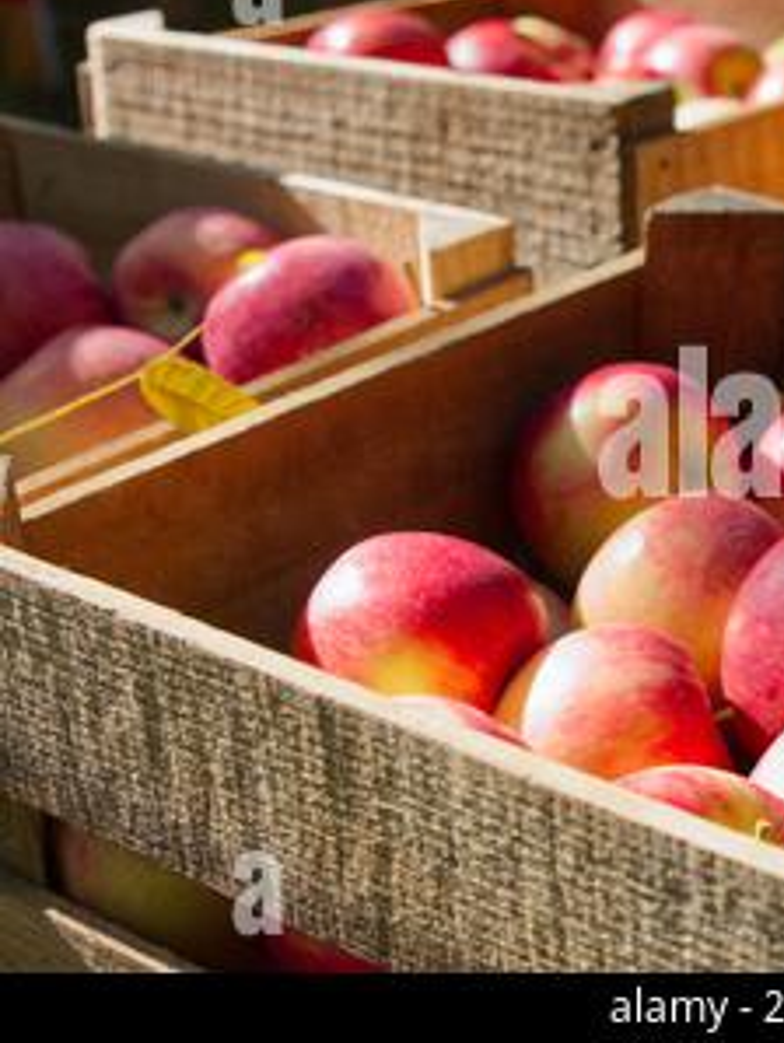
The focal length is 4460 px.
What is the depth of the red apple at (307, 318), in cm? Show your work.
Edges: (202, 358), (398, 270)
True span ≈ 6.7 cm
Span in the image = √((398 − 202)² + (358 − 270)²) = 215 px
Distance = focal length × true span ÷ span in the image = 4460 × 6.7 ÷ 215 = 139.0 cm
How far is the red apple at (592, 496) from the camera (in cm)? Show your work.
Edges: (519, 527), (679, 379)
True span ≈ 6.5 cm
Span in the image = √((679 − 519)² + (527 − 379)²) = 218 px
Distance = focal length × true span ÷ span in the image = 4460 × 6.5 ÷ 218 = 133.0 cm
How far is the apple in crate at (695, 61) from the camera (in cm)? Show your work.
Edges: (642, 59), (761, 59)
True span ≈ 4.8 cm
Span in the image = 761 − 642 = 119 px
Distance = focal length × true span ÷ span in the image = 4460 × 4.8 ÷ 119 = 179.9 cm
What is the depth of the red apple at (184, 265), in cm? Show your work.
Edges: (233, 210), (126, 321)
True span ≈ 5.1 cm
Span in the image = √((233 − 126)² + (321 − 210)²) = 154 px
Distance = focal length × true span ÷ span in the image = 4460 × 5.1 ÷ 154 = 147.7 cm
